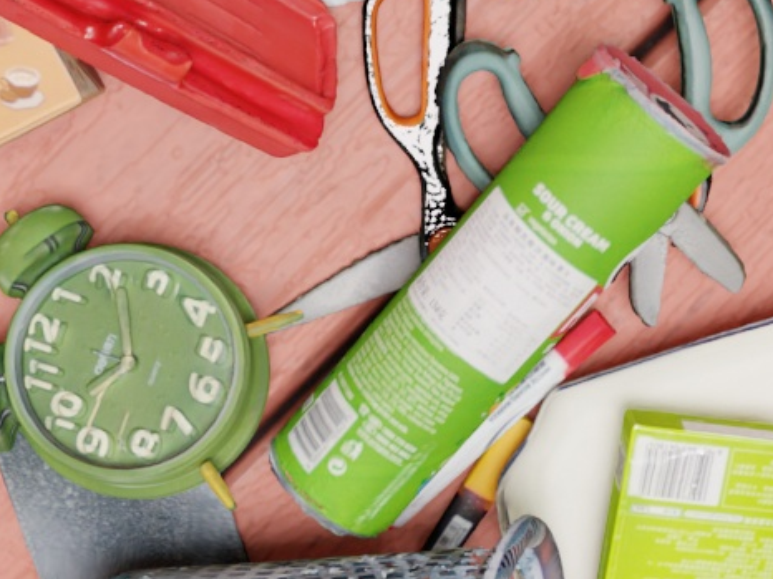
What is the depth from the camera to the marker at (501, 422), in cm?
72.1
